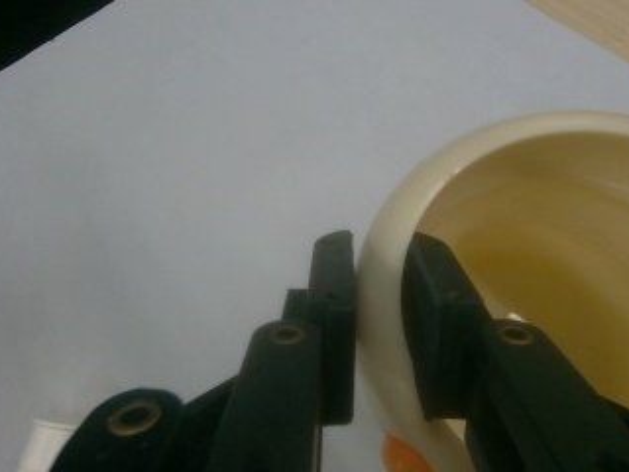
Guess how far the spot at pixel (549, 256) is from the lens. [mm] 124 mm
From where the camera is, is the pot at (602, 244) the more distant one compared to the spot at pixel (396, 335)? yes
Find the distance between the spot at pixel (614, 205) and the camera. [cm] 9.5 cm
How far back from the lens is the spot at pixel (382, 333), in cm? 7.7 cm
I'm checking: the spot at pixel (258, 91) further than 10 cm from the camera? yes
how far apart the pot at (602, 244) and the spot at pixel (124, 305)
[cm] 21.0 cm
